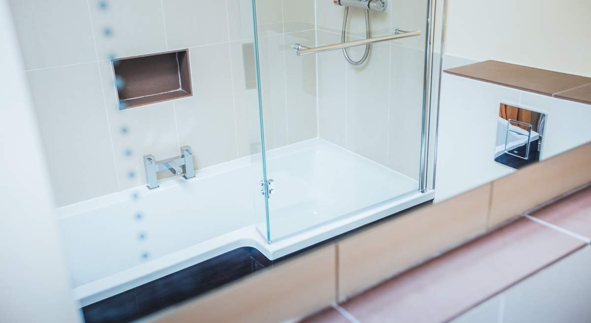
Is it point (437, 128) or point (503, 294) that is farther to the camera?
point (437, 128)

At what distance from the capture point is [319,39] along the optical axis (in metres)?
1.96

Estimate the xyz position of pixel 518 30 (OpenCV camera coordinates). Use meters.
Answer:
(0.54, -0.32, 1.23)

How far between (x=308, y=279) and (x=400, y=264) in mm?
167

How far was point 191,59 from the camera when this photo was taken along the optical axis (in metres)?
2.40

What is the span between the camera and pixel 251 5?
1804mm

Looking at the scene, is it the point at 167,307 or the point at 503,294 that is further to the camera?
the point at 503,294

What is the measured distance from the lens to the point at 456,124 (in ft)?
3.89

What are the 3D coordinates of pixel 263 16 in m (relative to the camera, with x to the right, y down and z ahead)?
(-0.11, -0.52, 1.83)

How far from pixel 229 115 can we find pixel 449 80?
145cm

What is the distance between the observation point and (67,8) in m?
2.03

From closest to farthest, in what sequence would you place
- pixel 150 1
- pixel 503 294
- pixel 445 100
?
1. pixel 503 294
2. pixel 445 100
3. pixel 150 1

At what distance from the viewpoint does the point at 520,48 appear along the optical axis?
124cm

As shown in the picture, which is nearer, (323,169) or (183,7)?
(323,169)

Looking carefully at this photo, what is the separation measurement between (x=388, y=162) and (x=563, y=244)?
2.98 ft

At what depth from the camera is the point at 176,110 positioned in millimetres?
2408

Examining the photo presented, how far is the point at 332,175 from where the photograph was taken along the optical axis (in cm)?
182

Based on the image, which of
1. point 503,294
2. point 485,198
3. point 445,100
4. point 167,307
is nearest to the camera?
point 167,307

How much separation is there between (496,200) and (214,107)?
1.80 m

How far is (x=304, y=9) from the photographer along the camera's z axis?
1934 millimetres

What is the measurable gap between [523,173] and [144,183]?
1724 mm

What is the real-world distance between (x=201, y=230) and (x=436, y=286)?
2.99ft

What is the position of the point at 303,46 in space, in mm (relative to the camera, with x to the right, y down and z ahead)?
(32, -450, 1983)
